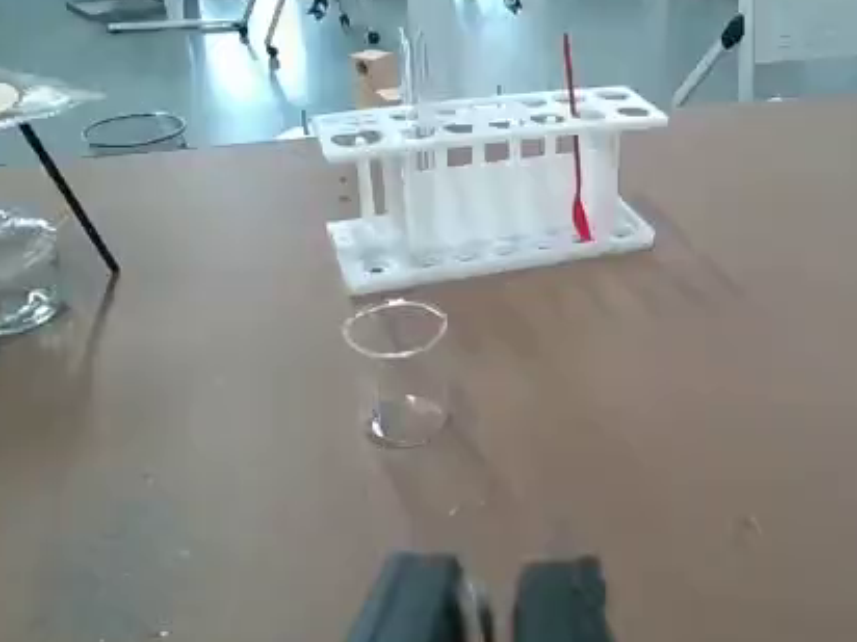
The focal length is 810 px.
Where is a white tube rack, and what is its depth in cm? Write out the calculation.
Pixel: (466, 179)
Endpoints: (486, 98), (511, 269)
Apparent size = sqrt((511 - 486)^2 + (269 - 98)^2) = 173 px
True size: about 11.3 cm
Distance from the camera = focal length * true size / apparent size = 810 * 11.3 / 173 = 52.9 cm
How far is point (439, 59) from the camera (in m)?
2.27
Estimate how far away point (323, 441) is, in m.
0.40
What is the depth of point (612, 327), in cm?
48.9
